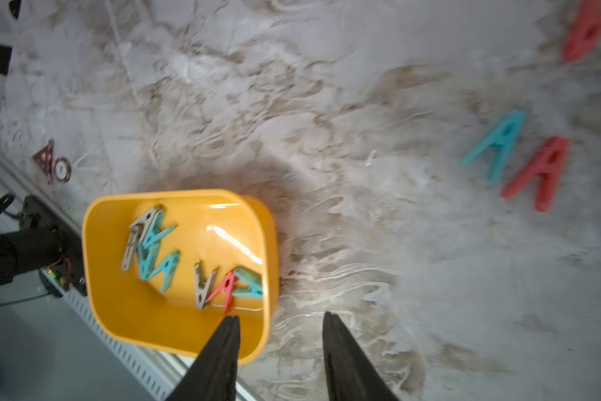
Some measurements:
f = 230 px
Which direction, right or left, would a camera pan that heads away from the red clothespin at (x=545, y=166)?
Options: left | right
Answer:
left
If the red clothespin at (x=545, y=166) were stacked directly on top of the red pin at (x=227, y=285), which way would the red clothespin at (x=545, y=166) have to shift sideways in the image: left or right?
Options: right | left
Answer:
left
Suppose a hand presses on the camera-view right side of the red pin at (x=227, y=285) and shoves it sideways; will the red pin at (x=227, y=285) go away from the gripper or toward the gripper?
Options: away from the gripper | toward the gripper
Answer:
away from the gripper
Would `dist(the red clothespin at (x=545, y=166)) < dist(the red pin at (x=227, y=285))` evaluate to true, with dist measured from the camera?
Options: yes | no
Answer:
yes
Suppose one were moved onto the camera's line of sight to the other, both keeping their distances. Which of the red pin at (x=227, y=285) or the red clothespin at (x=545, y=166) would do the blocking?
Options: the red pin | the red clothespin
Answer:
the red clothespin
